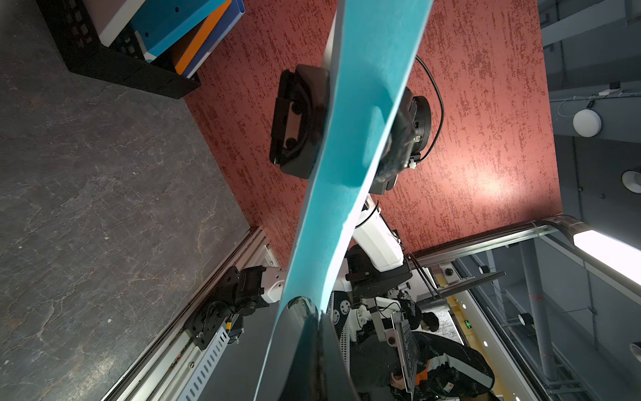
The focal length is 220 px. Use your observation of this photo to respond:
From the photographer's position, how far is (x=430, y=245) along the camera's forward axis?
769mm

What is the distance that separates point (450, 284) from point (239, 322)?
2.159ft

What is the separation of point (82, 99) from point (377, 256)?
0.607 metres

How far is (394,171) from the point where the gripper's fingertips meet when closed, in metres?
0.084

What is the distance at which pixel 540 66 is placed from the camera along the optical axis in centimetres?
57.6

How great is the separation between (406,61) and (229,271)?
2.148 ft

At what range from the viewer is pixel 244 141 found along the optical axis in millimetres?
749

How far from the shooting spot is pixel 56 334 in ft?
0.992

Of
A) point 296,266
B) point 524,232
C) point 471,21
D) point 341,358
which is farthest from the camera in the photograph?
point 524,232

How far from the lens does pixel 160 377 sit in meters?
0.397

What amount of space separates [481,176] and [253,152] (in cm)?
71.9

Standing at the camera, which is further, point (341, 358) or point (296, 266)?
point (296, 266)

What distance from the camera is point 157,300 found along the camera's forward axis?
0.434 m

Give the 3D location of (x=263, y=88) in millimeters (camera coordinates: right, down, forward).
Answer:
(-167, -316, 688)

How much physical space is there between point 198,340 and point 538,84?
3.290ft

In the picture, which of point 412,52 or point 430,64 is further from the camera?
point 430,64

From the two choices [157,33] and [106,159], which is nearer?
[106,159]

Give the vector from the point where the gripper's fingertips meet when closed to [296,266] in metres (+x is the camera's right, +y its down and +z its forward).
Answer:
(-0.010, -0.020, 0.012)

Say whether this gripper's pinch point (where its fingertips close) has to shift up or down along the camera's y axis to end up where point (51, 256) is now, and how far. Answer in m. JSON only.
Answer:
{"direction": "down", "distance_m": 0.026}

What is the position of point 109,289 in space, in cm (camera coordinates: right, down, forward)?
(-34.4, 14.0, 37.0)

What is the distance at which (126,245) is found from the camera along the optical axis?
413mm

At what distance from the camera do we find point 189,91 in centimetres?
63.5

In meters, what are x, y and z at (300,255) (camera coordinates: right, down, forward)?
(-0.008, 0.025, 0.106)

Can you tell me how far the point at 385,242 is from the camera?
1.229 feet

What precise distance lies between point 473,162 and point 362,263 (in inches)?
19.47

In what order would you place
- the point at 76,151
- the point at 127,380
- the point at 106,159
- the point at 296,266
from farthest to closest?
the point at 106,159 → the point at 76,151 → the point at 127,380 → the point at 296,266

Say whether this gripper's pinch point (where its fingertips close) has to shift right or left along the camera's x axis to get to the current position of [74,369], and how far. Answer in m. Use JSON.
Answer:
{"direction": "left", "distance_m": 0.333}
